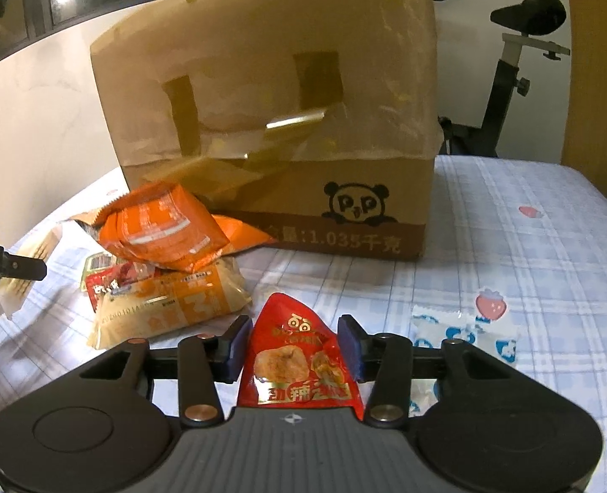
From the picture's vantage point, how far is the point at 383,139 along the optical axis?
0.614ft

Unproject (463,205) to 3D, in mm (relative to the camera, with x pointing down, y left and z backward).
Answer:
(-43, -168, -300)

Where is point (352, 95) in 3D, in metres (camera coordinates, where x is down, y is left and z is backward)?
(-0.092, -0.031, -0.177)

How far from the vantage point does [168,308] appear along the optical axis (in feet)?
0.652

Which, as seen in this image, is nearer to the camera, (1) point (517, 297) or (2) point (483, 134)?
(1) point (517, 297)

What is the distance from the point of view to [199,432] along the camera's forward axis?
0.163 feet

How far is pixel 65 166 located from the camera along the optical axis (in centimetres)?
87.9

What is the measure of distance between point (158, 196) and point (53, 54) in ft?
3.714

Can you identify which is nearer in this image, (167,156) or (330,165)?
(330,165)

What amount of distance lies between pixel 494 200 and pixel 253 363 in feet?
1.021

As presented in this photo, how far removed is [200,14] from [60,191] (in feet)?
3.611

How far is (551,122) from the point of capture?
2.515 feet

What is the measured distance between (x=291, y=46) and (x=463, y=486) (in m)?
0.211

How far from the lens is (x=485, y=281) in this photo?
21.0 cm

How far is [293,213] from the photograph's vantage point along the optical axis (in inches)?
9.71

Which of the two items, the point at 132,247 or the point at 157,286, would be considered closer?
the point at 132,247

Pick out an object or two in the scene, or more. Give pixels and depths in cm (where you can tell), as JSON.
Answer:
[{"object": "exercise bike", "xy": [498, 98], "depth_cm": 70.7}, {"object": "pale orange bag", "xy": [178, 303], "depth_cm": 20.0}, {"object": "tall cardboard box", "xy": [275, 113]}, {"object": "small red snack packet", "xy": [296, 370], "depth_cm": 11.2}]

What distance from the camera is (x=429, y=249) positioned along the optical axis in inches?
9.79
